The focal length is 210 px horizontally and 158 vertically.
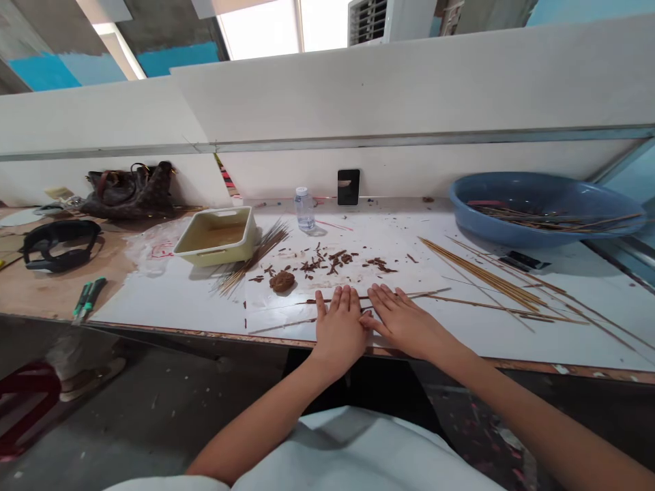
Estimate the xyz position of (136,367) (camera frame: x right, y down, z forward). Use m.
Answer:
(-1.139, 0.963, 1.178)

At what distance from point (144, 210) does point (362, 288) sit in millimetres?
838

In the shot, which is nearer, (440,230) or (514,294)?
(514,294)

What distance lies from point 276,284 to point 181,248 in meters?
0.37

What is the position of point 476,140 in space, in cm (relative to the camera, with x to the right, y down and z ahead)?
(40.4, -38.2, 60.8)

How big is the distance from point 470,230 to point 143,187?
1166mm

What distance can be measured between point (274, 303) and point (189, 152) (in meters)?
0.71

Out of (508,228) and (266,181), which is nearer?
(508,228)

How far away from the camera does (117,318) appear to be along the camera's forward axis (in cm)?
47.2

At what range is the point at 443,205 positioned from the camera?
2.655 feet

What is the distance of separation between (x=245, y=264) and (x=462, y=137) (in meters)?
0.76

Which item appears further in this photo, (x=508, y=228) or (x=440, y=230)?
(x=440, y=230)

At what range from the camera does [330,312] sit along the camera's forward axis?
1.359 ft

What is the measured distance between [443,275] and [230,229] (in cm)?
67.5

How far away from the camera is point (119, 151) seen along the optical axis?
2.267 feet

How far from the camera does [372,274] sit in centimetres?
53.1

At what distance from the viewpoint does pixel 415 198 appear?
0.84 meters

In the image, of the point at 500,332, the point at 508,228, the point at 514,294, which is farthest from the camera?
the point at 508,228

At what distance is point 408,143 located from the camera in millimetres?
621

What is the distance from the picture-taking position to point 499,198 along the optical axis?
0.73m

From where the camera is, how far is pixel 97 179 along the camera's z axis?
0.79 metres

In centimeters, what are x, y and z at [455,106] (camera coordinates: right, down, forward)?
(33.5, -48.7, 57.9)

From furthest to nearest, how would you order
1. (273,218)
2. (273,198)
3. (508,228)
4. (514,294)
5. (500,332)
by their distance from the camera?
(273,198) → (273,218) → (508,228) → (514,294) → (500,332)
